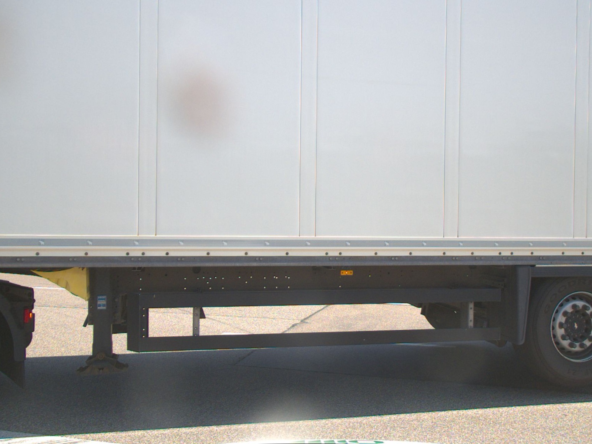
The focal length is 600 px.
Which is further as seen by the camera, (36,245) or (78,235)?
(78,235)

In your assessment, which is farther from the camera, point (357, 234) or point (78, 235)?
point (357, 234)

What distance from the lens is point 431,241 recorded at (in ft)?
15.9

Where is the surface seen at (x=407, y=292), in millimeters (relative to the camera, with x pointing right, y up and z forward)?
(1389, -844, 7441)

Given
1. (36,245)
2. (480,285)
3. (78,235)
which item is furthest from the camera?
(480,285)

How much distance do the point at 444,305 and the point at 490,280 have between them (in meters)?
1.64

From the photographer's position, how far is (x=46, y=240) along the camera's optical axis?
429 centimetres

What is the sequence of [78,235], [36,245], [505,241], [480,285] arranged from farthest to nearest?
[480,285]
[505,241]
[78,235]
[36,245]

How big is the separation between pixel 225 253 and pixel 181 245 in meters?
0.48

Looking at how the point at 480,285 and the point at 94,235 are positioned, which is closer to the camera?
the point at 94,235

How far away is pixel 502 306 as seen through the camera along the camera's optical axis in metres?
5.40

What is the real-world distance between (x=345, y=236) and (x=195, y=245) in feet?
4.21

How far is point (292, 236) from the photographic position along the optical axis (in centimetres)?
495

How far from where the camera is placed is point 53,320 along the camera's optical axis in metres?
4.53

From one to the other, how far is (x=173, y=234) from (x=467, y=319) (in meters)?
4.02

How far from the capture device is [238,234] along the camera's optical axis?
4.84m

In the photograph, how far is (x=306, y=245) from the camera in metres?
4.64

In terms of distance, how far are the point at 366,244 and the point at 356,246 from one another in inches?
3.9

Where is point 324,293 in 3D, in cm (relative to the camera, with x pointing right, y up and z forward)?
(35, -82, 720)

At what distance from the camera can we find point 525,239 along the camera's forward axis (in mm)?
5054

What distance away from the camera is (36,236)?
4577 millimetres

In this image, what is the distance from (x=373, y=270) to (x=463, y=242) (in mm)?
783

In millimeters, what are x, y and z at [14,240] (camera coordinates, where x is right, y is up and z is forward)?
(-1984, -123, 4250)
